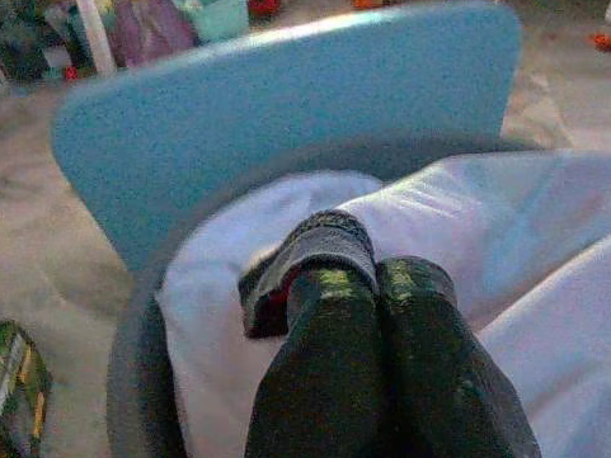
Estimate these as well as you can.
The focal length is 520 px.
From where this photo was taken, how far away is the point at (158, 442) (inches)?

8.7 in

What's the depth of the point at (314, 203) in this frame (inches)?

12.9 in

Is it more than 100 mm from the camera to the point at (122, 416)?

yes

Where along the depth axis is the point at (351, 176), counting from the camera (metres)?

0.357 m

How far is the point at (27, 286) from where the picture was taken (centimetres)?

108.5 cm

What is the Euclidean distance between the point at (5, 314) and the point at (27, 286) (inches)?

2.9 in

